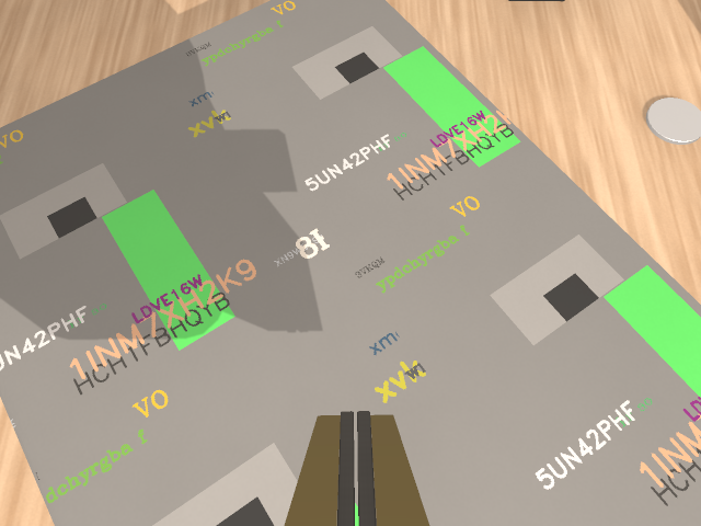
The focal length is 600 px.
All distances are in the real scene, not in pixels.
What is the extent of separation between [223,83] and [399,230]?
0.078 m

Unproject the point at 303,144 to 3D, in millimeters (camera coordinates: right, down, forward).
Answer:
(-14, -36, 182)

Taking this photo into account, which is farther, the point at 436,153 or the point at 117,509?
the point at 436,153

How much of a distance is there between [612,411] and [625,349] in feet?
0.056

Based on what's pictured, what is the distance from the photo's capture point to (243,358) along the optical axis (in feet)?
0.499

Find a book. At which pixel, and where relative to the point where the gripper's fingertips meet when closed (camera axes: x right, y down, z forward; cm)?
(329, 285), offset (-0.7, -2.7, 5.1)

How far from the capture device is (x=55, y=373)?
0.151 m

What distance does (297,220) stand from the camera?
170mm

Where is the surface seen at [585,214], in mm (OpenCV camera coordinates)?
(67, -14, 170)

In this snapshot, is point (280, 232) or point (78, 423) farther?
point (280, 232)

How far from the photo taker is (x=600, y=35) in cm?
24.6

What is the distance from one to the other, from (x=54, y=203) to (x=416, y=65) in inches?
4.73

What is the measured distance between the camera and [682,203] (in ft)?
0.688

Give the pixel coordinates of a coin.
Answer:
[675, 121]

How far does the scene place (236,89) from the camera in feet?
0.632

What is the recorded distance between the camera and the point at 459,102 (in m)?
0.189

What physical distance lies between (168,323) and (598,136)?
16.8 cm

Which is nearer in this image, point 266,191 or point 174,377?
point 174,377

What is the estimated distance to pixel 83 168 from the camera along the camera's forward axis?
0.589ft
